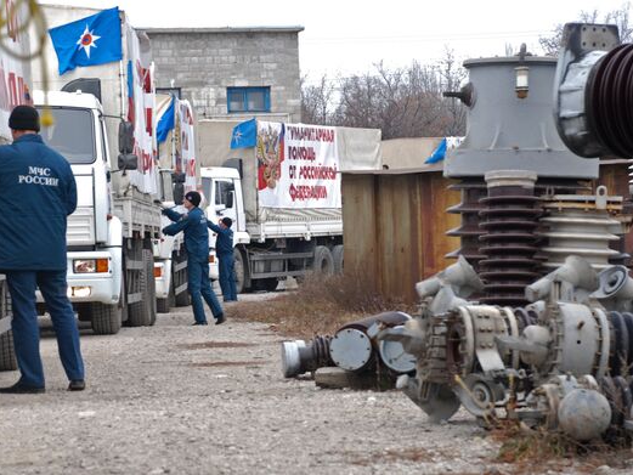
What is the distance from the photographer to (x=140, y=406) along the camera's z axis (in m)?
9.56

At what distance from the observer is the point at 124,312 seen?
19.9 metres

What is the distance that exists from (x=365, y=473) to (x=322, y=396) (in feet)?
10.9

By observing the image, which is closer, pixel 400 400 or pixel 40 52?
pixel 40 52

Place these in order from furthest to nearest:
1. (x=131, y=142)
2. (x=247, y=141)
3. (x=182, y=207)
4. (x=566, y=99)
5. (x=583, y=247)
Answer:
(x=247, y=141), (x=182, y=207), (x=131, y=142), (x=583, y=247), (x=566, y=99)

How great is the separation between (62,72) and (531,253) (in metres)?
10.9

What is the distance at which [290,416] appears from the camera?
341 inches

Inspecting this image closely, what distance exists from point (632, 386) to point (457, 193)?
12215 millimetres

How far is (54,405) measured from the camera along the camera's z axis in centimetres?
986

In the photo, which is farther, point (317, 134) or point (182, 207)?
point (317, 134)

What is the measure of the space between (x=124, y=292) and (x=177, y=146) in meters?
7.49

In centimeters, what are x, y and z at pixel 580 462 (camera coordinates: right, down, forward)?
(120, 102, 659)

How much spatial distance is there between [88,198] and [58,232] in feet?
20.2

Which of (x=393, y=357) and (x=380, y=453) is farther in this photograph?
(x=393, y=357)

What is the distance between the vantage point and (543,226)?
9478 mm

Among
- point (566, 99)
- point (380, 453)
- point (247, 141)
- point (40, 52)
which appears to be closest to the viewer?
point (40, 52)

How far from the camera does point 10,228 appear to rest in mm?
10507

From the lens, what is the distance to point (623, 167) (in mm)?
19360

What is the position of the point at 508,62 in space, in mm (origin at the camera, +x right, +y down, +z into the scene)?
(1367, -1246, 10313)

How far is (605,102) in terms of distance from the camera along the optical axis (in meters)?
5.06

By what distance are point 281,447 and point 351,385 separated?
2.76m

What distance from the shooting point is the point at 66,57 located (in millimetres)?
18948

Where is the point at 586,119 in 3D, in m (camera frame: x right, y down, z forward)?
(0.96, -0.42, 5.14)
